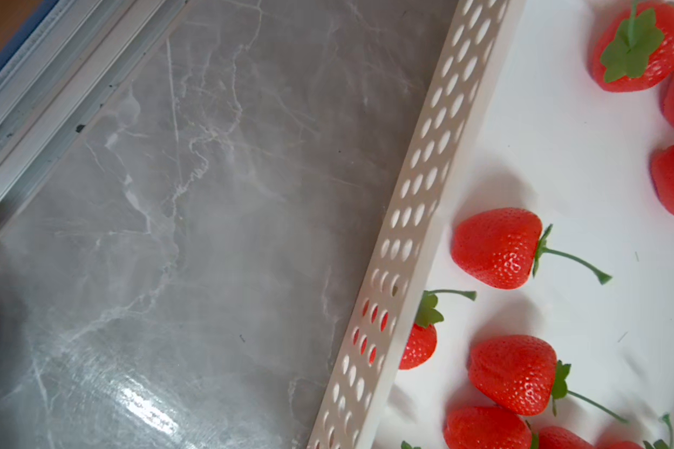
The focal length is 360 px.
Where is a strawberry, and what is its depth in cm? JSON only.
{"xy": [639, 50], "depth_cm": 18.8}
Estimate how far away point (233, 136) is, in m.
0.191
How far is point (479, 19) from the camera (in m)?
0.150
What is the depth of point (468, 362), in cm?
22.6
